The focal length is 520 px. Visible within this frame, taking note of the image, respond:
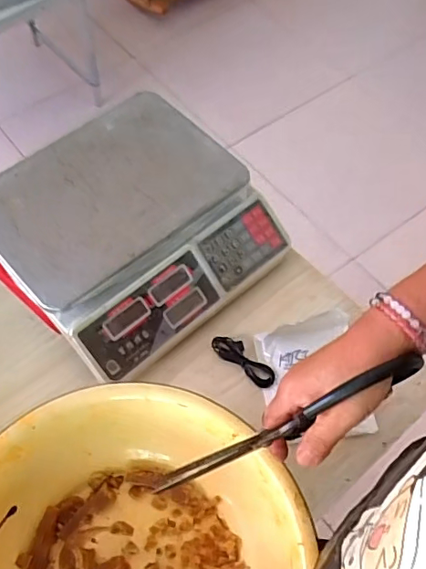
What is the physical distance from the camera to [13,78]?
6.250 ft

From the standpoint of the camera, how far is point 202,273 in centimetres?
67.4

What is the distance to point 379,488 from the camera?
1.411 feet

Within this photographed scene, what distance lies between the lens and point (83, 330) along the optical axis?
23.73 inches

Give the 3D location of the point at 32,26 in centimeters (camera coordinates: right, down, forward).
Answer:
(-66.7, -93.5, 197.1)

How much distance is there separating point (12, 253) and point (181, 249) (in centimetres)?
20.8

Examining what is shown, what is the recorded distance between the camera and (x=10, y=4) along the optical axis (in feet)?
4.759

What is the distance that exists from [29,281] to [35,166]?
0.175 metres

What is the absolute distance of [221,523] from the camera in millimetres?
554

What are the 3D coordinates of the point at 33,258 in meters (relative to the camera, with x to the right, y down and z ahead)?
(-0.218, -0.030, 0.621)

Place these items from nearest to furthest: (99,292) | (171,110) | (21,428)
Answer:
(21,428) < (99,292) < (171,110)

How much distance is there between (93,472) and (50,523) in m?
0.072

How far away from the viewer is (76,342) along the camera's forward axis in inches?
23.63

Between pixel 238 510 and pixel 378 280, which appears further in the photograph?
pixel 378 280

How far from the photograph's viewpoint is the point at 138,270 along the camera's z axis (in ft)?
2.076

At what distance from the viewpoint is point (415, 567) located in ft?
0.798

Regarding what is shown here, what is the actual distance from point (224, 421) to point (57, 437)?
0.180 metres

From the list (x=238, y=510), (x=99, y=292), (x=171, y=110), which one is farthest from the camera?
(x=171, y=110)

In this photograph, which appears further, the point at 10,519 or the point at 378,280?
the point at 378,280

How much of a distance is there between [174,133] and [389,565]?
0.618 meters

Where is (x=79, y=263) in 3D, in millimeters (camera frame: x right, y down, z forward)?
(-161, -23, 620)

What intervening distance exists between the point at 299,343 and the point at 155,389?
0.227m

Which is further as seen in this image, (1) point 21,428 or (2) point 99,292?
(2) point 99,292
